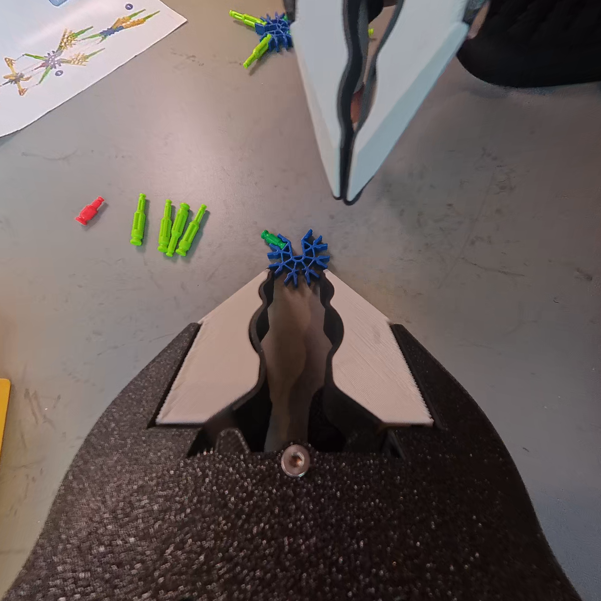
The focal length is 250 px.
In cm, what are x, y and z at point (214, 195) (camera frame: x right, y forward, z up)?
(-6.0, 17.4, 7.3)

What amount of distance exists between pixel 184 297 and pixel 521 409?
0.196 m

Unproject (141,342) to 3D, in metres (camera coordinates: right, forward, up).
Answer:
(-0.093, 0.148, -0.025)

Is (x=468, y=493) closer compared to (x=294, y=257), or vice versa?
(x=468, y=493)

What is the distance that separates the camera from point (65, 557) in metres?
0.042

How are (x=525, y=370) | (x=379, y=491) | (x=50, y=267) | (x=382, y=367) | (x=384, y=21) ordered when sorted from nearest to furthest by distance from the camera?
(x=379, y=491) < (x=382, y=367) < (x=525, y=370) < (x=50, y=267) < (x=384, y=21)

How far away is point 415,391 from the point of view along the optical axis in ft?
0.232

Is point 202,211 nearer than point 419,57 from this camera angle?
No

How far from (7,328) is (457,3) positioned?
0.854 ft

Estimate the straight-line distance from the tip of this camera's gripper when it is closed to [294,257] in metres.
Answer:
0.013

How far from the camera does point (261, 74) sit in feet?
0.667

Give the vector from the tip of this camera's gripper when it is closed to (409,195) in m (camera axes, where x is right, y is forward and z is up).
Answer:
(0.073, 0.016, 0.056)

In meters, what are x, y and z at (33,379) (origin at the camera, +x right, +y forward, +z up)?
(-0.153, 0.144, -0.045)

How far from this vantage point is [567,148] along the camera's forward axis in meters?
0.173

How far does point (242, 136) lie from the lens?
0.615ft

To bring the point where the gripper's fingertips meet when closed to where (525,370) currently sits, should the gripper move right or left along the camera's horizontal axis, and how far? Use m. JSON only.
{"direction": "right", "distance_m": 0.121}

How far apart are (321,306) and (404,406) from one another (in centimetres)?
8.8

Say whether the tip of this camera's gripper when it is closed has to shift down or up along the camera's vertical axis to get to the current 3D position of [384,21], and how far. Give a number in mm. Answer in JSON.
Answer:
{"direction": "up", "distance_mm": 224}

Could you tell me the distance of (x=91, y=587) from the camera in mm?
37

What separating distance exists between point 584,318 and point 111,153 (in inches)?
12.79

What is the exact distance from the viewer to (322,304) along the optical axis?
139 mm

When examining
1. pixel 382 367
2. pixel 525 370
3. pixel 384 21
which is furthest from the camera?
pixel 384 21

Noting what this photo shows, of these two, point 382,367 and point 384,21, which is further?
point 384,21

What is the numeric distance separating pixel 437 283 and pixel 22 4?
39.8 centimetres

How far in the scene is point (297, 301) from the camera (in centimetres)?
15.2

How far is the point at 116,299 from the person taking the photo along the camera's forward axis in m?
0.156

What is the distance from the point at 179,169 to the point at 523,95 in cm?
25.9
